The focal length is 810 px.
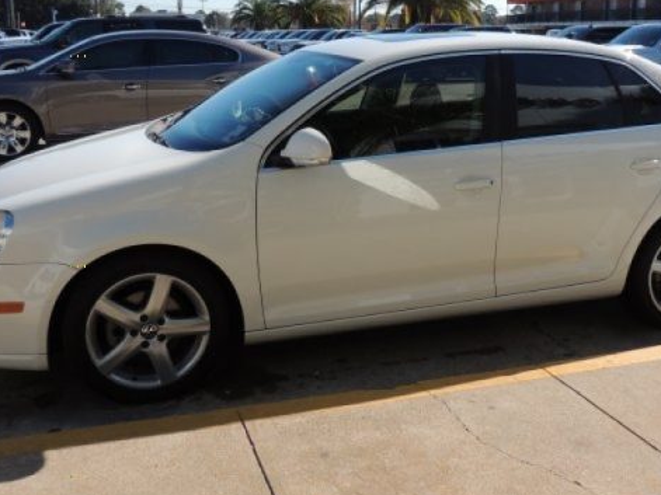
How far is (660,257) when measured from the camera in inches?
168

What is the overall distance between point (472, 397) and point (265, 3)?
228ft

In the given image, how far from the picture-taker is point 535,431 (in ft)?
10.9

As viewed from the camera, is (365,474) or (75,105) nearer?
(365,474)

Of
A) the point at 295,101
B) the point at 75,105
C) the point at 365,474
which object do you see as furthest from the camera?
the point at 75,105

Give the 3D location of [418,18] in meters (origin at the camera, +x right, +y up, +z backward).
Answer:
(4.65, 12.01, -41.57)

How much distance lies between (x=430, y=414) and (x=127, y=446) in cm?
125

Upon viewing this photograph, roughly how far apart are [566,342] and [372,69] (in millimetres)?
1791

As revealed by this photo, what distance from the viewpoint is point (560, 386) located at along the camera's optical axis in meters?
3.73

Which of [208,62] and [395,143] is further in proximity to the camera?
[208,62]

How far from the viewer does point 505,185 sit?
3828 millimetres

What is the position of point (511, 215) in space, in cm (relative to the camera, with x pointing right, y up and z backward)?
(87, 16, -386)

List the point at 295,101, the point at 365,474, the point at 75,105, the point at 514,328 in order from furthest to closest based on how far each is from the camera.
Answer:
1. the point at 75,105
2. the point at 514,328
3. the point at 295,101
4. the point at 365,474

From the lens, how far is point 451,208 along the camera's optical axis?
3756 millimetres

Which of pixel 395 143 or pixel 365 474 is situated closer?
pixel 365 474

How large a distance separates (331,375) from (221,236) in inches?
37.2

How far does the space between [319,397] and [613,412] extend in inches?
50.5

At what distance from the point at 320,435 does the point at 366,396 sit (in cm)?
42

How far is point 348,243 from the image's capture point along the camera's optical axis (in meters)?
3.64

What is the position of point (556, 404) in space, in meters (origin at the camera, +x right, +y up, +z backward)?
(0.99, -0.68, -3.56)

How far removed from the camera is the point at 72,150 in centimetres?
417

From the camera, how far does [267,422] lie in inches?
136

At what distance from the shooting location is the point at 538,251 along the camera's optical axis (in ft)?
13.0
